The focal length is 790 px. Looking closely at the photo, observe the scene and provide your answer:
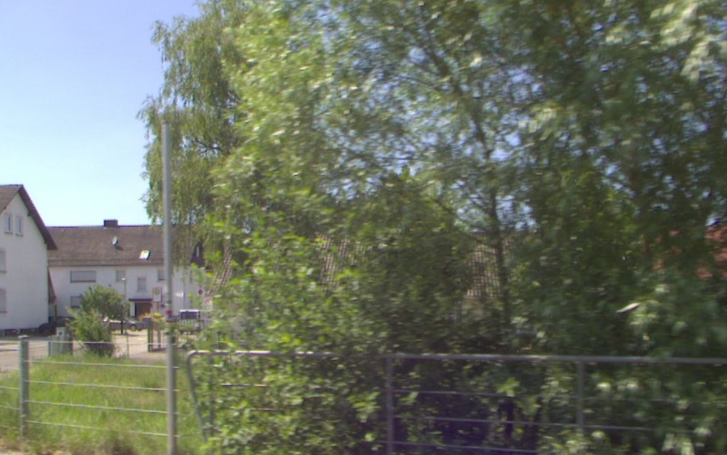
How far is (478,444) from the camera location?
6.78 meters

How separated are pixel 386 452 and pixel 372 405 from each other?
0.84 m

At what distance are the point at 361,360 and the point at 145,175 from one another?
68.6 ft

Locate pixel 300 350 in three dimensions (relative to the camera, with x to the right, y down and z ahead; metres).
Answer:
(-0.50, 0.95, 6.25)

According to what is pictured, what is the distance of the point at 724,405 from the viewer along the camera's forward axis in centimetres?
528

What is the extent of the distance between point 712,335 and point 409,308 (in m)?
2.16

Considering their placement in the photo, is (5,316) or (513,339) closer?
(513,339)

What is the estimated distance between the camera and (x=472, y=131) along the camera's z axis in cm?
605

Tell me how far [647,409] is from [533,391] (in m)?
0.90

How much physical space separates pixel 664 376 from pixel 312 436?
2.75 meters

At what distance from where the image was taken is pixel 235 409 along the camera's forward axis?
7.05 m

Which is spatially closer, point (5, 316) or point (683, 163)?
point (683, 163)

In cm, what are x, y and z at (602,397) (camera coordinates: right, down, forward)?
(182, 125, 608)

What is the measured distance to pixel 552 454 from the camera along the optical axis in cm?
586

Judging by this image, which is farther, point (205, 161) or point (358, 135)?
point (205, 161)

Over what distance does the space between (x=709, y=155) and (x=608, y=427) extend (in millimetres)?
2132

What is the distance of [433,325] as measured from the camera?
241 inches

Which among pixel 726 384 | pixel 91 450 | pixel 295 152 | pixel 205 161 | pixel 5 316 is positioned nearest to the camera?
pixel 726 384

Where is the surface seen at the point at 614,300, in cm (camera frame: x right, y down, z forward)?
(198, 56, 638)

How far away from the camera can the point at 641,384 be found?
573cm

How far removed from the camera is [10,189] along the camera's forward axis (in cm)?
5849

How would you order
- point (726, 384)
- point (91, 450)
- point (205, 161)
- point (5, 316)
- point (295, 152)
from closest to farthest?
point (726, 384) → point (295, 152) → point (91, 450) → point (205, 161) → point (5, 316)

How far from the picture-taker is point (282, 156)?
6.71m
